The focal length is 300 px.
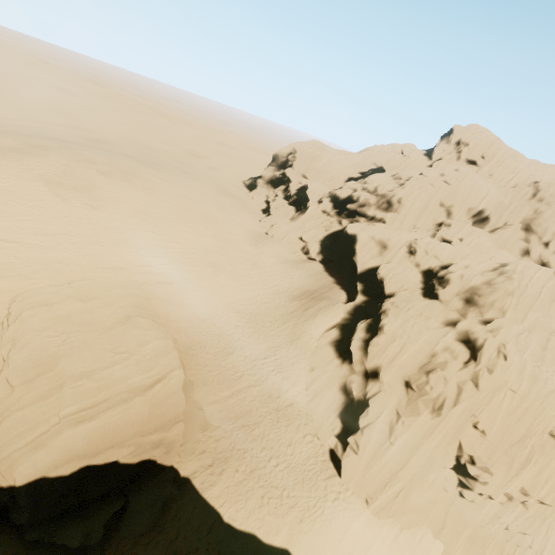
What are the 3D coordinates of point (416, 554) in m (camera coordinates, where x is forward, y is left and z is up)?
(16.20, -7.54, -15.06)

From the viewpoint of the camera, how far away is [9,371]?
493 inches

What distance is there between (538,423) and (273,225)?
4008 cm

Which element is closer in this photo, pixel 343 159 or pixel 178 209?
pixel 178 209

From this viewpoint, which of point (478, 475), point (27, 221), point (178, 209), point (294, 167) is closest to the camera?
point (478, 475)

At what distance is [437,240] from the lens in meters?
35.6

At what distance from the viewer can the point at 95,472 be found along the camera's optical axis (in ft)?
42.8

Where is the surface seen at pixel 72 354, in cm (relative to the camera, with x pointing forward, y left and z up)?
(1356, 917, -343)

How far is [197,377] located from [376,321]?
51.2 feet

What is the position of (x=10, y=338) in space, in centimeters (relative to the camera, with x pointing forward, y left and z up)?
(1357, 1192, -272)

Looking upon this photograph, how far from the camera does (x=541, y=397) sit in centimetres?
1790

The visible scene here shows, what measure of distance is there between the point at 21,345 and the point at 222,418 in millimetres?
11511

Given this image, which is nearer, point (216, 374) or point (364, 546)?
point (364, 546)

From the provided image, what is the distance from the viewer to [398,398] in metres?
19.9

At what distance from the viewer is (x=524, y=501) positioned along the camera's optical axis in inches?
664

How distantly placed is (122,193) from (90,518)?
92.0 feet

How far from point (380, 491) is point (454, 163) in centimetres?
4939

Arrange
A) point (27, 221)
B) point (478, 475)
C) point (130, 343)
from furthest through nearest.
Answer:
point (27, 221)
point (478, 475)
point (130, 343)

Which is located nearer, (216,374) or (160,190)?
(216,374)

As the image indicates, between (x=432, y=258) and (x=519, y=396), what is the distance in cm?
1694

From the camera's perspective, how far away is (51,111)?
261 ft

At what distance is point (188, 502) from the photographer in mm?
15055

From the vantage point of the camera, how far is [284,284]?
3565 cm
